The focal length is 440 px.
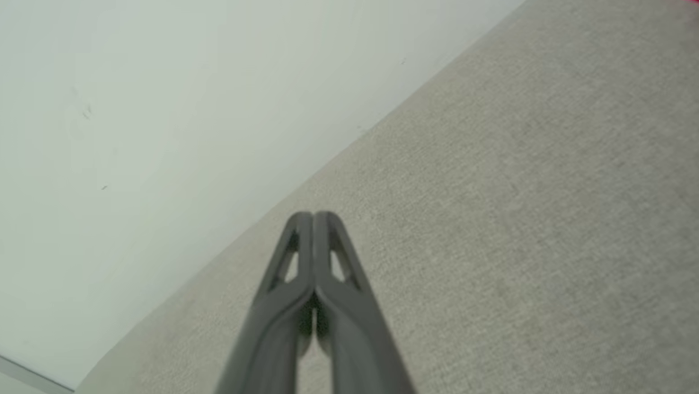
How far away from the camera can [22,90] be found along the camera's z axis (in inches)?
24.00

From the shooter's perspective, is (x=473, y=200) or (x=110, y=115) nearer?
(x=473, y=200)

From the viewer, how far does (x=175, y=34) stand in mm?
573

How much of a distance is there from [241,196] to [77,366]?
670 mm

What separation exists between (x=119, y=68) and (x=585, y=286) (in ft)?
2.05

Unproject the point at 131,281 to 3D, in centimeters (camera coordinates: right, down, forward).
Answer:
(-42.7, 16.3, 82.3)

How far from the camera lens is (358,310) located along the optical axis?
0.239 ft

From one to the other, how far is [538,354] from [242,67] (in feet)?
1.74

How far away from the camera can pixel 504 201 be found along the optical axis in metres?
0.25

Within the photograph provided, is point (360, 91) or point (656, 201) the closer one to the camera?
point (656, 201)

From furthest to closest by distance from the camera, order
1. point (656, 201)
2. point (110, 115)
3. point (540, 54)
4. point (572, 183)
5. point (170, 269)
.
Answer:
point (170, 269) → point (110, 115) → point (540, 54) → point (572, 183) → point (656, 201)

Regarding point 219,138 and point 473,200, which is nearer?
point 473,200

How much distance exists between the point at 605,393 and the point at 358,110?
52.0cm

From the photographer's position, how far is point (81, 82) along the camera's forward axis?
1.988 feet

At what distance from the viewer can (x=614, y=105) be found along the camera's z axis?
24.5cm

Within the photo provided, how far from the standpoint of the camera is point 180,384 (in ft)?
1.26

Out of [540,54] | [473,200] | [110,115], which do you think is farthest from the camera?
[110,115]

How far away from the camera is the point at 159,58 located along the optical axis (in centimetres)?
59.0

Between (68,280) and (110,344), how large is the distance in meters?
0.20

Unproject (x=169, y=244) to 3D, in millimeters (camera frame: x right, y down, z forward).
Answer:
(-328, 84, 771)

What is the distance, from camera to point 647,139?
0.22 m

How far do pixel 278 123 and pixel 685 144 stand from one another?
51.9 centimetres

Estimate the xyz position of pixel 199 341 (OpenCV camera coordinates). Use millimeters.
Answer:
(-144, 138, 411)
